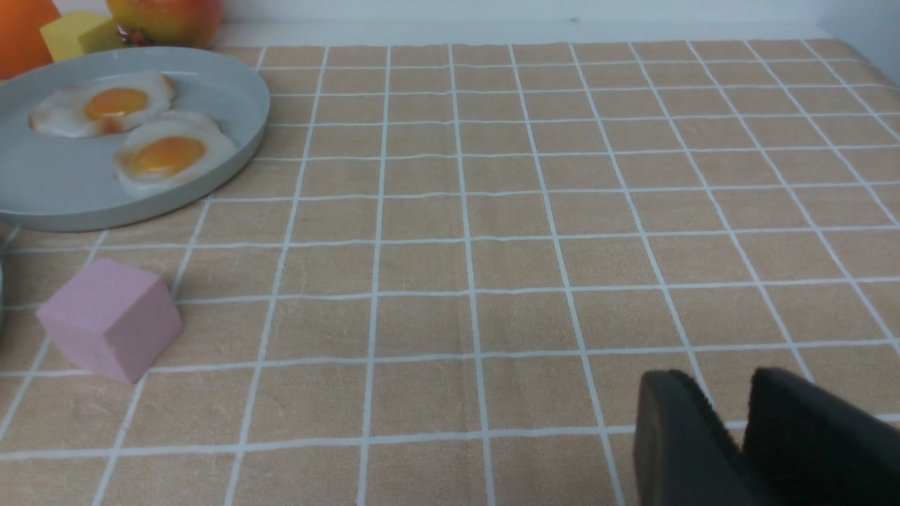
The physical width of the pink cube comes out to 5.2 centimeters.
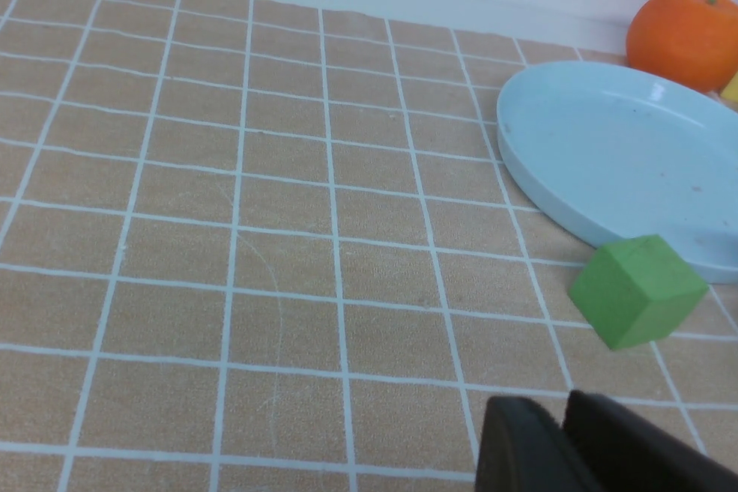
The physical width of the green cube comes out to 4.7 centimeters.
